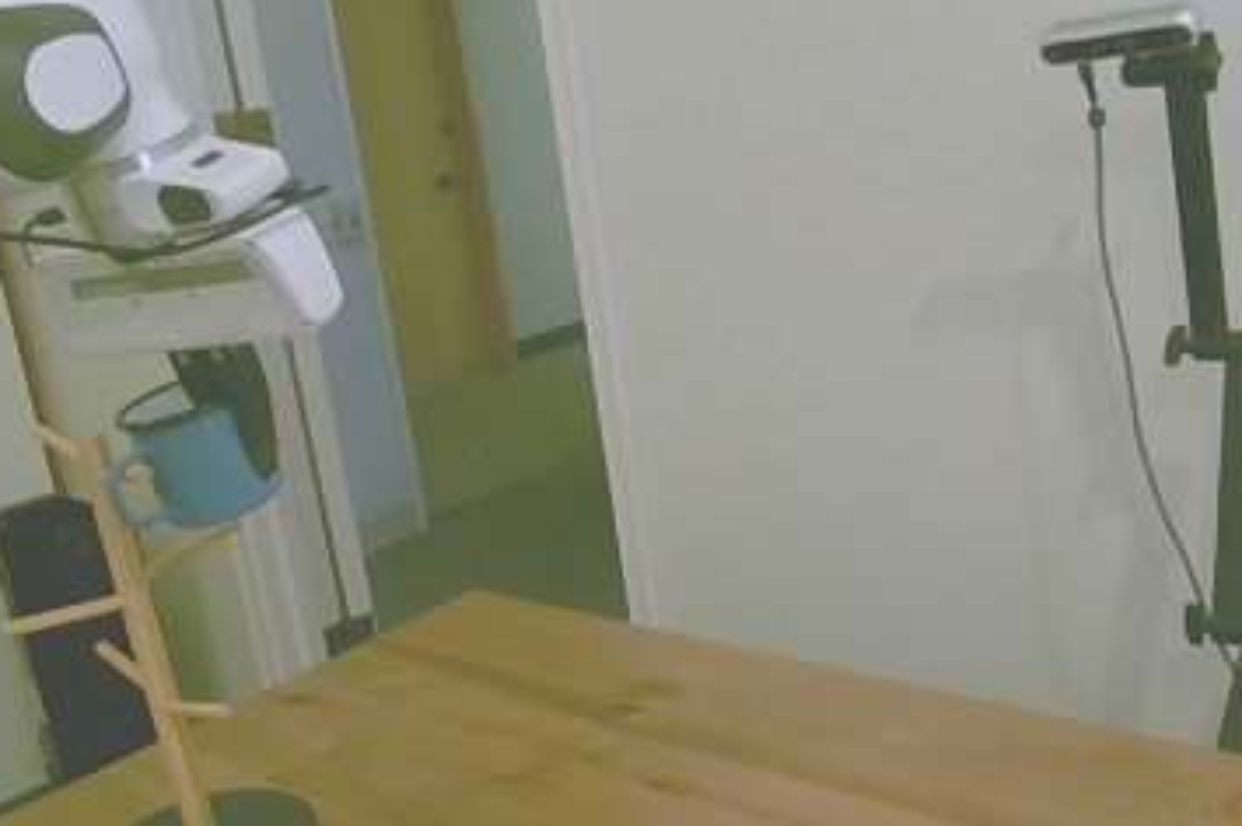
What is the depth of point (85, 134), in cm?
69.9
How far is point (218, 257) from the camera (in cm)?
80.0
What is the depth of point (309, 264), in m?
0.795
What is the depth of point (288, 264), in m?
0.781
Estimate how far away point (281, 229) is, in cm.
78.2
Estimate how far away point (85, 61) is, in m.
0.702
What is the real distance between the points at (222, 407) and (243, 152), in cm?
16.9
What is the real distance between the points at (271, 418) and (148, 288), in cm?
11.1
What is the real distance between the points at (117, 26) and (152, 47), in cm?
2.6
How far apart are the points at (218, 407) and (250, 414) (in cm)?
2.3
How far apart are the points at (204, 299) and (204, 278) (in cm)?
1.4
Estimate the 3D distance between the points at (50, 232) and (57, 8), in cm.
19.1
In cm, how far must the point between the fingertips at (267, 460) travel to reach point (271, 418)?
3.0
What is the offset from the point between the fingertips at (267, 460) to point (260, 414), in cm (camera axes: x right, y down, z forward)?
0.2, -2.9, -2.2
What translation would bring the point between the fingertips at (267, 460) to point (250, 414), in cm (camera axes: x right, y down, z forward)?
-0.1, -2.9, -3.2
